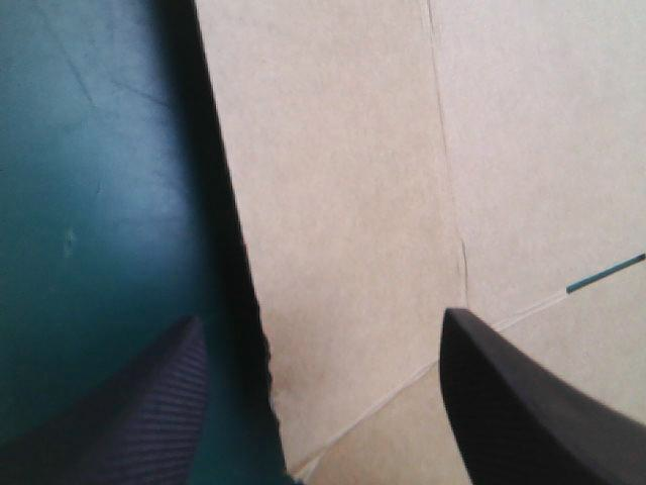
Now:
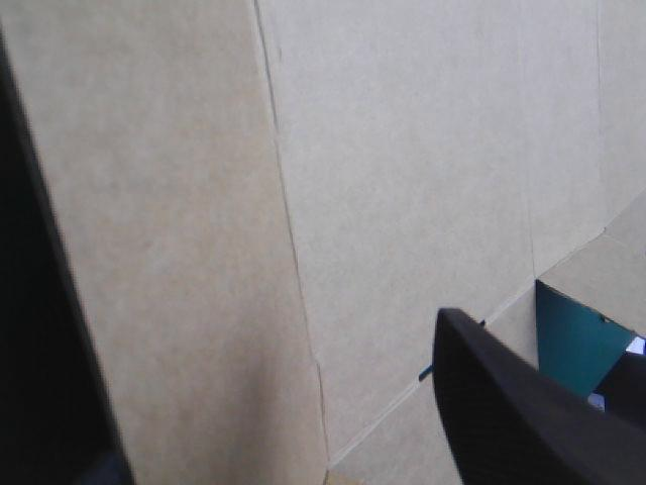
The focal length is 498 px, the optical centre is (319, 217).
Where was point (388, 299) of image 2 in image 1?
[535, 202]
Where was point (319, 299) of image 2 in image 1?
[467, 185]
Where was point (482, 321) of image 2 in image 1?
[644, 254]
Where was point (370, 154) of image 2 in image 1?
[523, 59]
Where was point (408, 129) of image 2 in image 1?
[563, 41]
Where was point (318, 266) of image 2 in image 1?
[467, 154]
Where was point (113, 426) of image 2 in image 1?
on the gripper
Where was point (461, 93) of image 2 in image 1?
[623, 12]
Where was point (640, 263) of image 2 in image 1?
out of view
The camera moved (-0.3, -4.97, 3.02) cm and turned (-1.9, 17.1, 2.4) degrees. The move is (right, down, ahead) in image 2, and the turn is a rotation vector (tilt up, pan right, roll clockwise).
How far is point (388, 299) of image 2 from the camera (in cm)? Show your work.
In image 1: (535, 202)
Lens distortion: small
Corrected for the turn = (535, 202) rotated by (1.9, -17.1, -2.4) degrees = (374, 182)
Shift in y = 182 - 299 = -117 px
Pixels from centre = 182 - 217 = -35 px
Depth = (focal length * move down - pixels from centre * move ahead) / shift = (498 * (-4.97) - (-35) * 3.02) / (-117) = (-2475.06 - (-105.7)) / (-117) = -2369.36 / (-117) = 20.3 cm
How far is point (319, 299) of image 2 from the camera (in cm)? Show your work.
In image 1: (467, 185)
Lens distortion: small
Corrected for the turn = (467, 185) rotated by (1.9, -17.1, -2.4) degrees = (313, 167)
Shift in y = 167 - 299 = -132 px
Pixels from centre = 167 - 217 = -50 px
Depth = (focal length * move down - pixels from centre * move ahead) / shift = (498 * (-4.97) - (-50) * 3.02) / (-132) = (-2475.06 - (-151)) / (-132) = -2324.06 / (-132) = 17.6 cm
